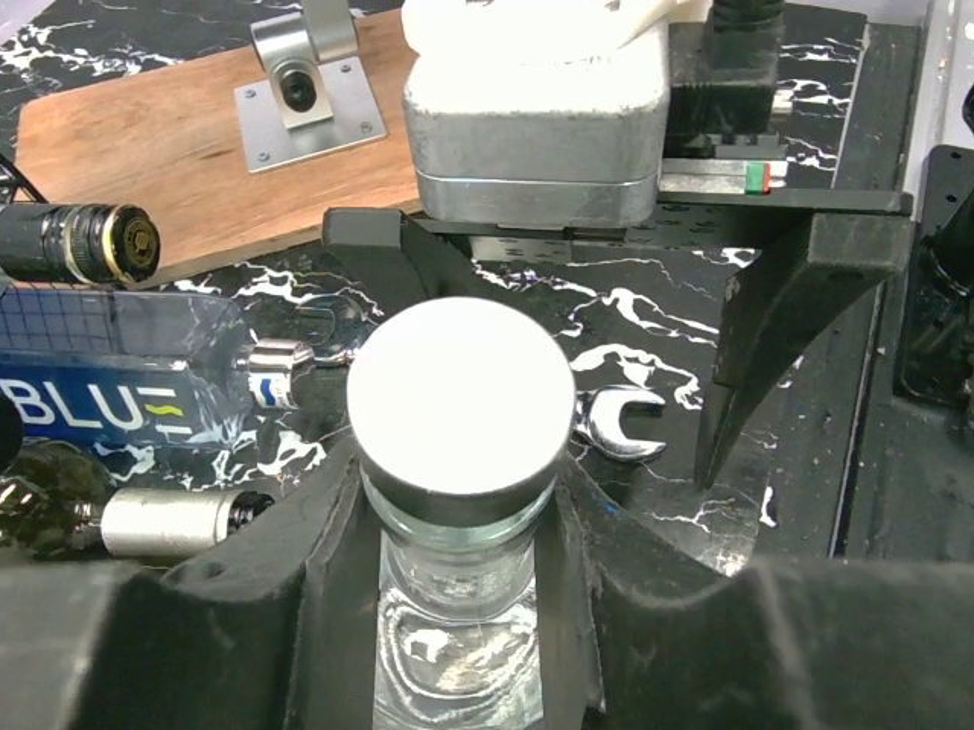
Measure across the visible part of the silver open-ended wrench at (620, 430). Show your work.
True size ≈ 4.2 cm
Edge pixels: (620, 385), (620, 460)
Size in pixels = 460 - 385 = 75 px
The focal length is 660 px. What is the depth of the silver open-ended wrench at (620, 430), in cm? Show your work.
Depth = focal length · true size / size in pixels = 660 · 4.2 / 75 = 37.0 cm
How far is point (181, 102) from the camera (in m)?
0.51
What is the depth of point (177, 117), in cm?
49.5
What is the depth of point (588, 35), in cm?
9.6
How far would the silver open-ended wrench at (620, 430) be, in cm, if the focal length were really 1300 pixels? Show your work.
Depth = focal length · true size / size in pixels = 1300 · 4.2 / 75 = 72.8 cm
